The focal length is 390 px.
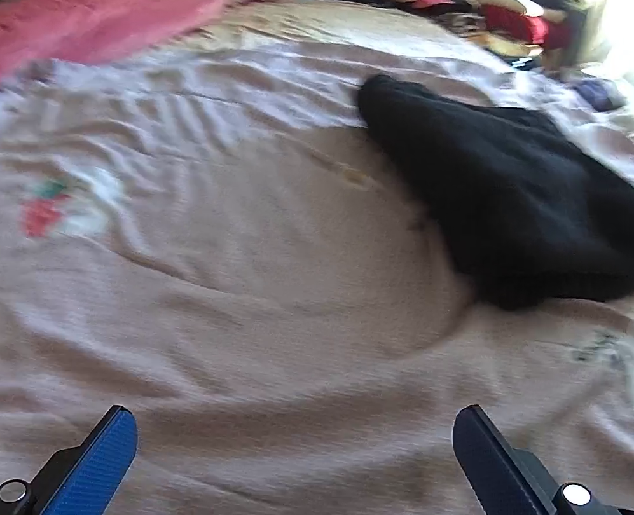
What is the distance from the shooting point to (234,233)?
0.764ft

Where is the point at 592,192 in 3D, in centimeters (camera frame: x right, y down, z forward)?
(18.7, -5.0, 21.7)

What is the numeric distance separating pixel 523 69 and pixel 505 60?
96 millimetres

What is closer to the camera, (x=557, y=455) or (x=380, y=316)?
(x=557, y=455)

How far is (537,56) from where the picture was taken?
4.847 feet

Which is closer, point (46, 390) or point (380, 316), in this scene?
point (46, 390)

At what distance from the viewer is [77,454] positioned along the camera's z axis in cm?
7.0

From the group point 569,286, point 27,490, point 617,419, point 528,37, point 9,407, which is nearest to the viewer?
point 27,490

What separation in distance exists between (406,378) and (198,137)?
26.8cm

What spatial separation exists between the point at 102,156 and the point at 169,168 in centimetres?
6.9

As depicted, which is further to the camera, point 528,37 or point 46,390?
point 528,37

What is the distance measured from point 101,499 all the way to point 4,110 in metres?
0.661

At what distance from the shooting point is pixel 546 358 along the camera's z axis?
17.1 cm

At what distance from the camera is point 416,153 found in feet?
0.834

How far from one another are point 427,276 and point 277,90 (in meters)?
0.286

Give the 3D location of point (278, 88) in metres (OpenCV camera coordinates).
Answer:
(-0.039, -0.187, 0.402)

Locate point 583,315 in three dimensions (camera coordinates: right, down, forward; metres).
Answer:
(0.161, 0.029, 0.195)

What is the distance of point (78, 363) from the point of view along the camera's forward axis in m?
0.148

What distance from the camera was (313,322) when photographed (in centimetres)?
18.6

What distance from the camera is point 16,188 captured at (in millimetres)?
255

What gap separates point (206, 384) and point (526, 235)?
0.166 meters

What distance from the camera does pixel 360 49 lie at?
0.559 meters

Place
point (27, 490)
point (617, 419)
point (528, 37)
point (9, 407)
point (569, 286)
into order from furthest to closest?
1. point (528, 37)
2. point (569, 286)
3. point (617, 419)
4. point (9, 407)
5. point (27, 490)
